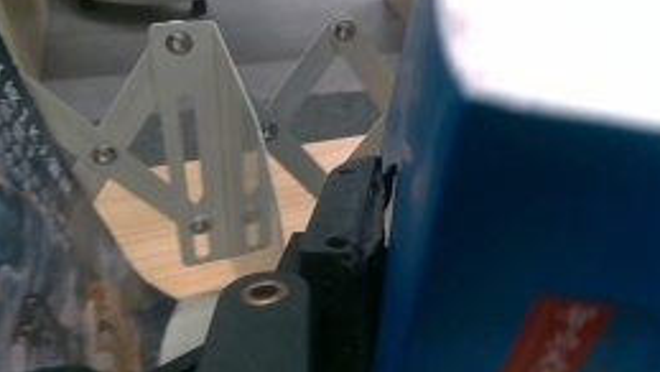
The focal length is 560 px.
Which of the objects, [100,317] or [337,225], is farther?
[100,317]

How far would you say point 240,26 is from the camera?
184.8 centimetres

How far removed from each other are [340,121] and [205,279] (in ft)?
3.926

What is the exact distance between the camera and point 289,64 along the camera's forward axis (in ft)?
5.551

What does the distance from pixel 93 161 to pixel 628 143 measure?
0.236 meters

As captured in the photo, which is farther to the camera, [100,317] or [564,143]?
[100,317]

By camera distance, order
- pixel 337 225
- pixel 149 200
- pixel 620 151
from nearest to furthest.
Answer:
pixel 620 151 → pixel 337 225 → pixel 149 200

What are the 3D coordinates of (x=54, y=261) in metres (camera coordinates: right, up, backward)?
(-0.092, -0.025, -0.204)

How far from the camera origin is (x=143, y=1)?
69.50 inches

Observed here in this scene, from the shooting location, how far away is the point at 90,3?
1874mm

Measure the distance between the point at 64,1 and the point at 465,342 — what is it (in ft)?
6.891

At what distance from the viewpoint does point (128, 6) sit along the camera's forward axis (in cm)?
188.3

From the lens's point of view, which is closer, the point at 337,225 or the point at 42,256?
the point at 337,225

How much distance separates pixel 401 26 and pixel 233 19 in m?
0.570

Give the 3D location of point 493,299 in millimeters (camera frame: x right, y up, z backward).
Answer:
(16, -11, -52)

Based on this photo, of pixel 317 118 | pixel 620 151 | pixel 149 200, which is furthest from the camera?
pixel 317 118

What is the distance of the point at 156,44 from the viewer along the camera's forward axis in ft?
0.723

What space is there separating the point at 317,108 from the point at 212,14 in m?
0.621

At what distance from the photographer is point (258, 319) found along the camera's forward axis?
0.071m

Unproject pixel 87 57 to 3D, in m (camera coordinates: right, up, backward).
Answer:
(-0.663, 0.360, -1.644)

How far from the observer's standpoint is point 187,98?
9.37 inches

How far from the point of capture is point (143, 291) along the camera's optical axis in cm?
28.3
